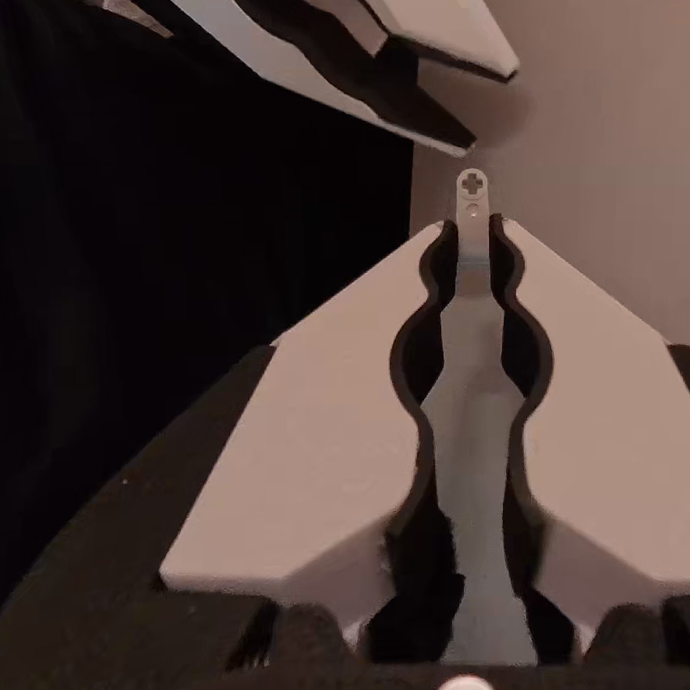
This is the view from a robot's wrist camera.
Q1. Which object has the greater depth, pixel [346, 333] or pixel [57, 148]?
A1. pixel [57, 148]

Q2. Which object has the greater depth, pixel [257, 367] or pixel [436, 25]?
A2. pixel [436, 25]

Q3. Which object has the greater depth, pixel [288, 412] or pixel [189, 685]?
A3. pixel [288, 412]

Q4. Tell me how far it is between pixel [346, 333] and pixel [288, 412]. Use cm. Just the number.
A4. 1.8

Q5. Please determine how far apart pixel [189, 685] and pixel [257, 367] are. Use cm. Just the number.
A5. 4.3

